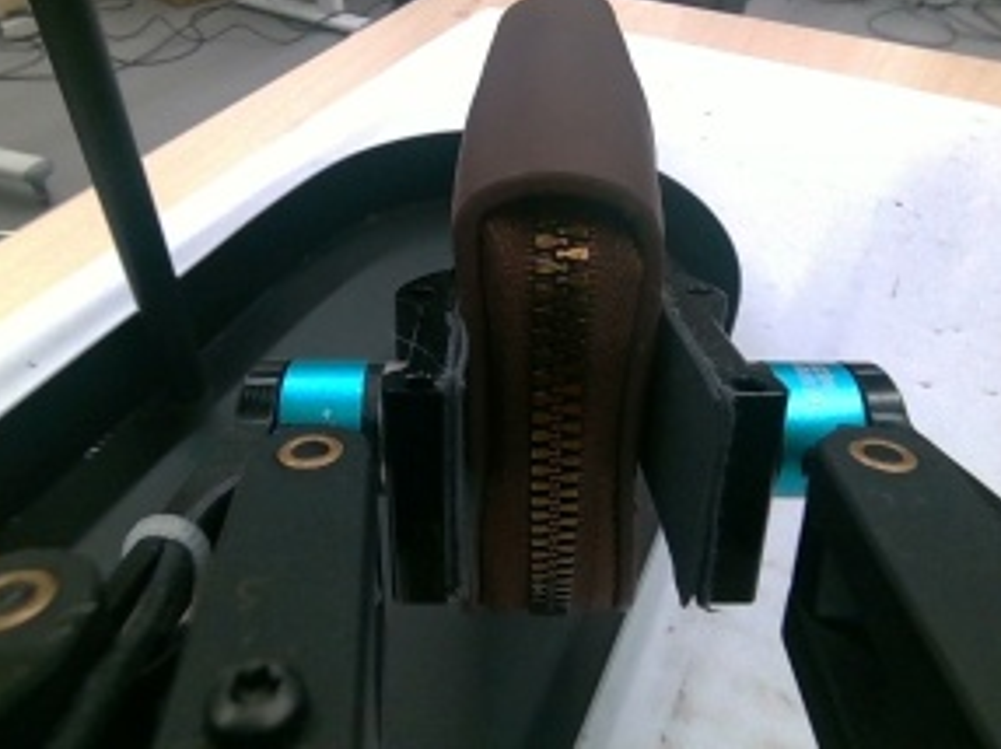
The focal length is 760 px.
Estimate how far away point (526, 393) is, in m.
0.089
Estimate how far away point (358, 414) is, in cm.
8.5
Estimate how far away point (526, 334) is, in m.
0.086
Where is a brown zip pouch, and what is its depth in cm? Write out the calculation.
Position in the image: (554, 215)
Edges: (459, 305), (659, 296)
Size in the image = √((659 - 459)² + (305 - 296)²) = 200 px
True size ≈ 2.2 cm
Depth = focal length × true size / size in the image = 760 × 2.2 / 200 = 8.4 cm
